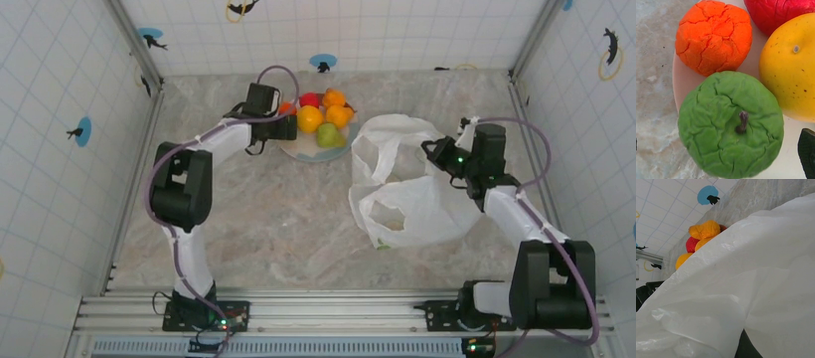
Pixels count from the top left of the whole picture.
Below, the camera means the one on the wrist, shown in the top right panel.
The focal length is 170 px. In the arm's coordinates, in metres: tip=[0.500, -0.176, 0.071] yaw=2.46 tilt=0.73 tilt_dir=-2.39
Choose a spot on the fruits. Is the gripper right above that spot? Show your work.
Fruits: at (729, 143)
Where the gripper would land: (717, 138)
Offset right in the picture ≈ 0.006 m
Offset up in the picture ≈ -0.003 m
Picture right, in the arm's axes = (cos(yaw), sin(yaw)) = (cos(2.46), sin(2.46)) = (-0.777, 0.630)
Picture up, in the arm's axes = (-sin(yaw), cos(yaw)) = (-0.630, -0.777)
Move = offset right × picture right + offset up × picture up = 0.006 × (-0.777, 0.630) + (-0.003) × (-0.630, -0.777) = (-0.003, 0.006) m
New position = tip + move = (0.500, -0.176) + (-0.003, 0.006) = (0.497, -0.170) m
Length of the move = √((-0.003)² + 0.006²) = 0.007 m
Lined up (within 0.02 m)? 0.007 < 0.02, so yes
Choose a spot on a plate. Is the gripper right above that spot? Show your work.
Plate: at (685, 83)
Where the gripper would land: (717, 138)
Offset right in the picture ≈ -0.022 m
Offset up in the picture ≈ 0.044 m
Picture right, in the arm's axes = (cos(yaw), sin(yaw)) = (cos(2.46), sin(2.46)) = (-0.777, 0.630)
Picture up, in the arm's axes = (-sin(yaw), cos(yaw)) = (-0.630, -0.777)
Move = offset right × picture right + offset up × picture up = -0.022 × (-0.777, 0.630) + 0.044 × (-0.630, -0.777) = (-0.011, -0.048) m
New position = tip + move = (0.500, -0.176) + (-0.011, -0.048) = (0.489, -0.224) m
Length of the move = √((-0.011)² + (-0.048)²) = 0.049 m
Lined up (within 0.02 m)? 0.049 ≥ 0.02, so no
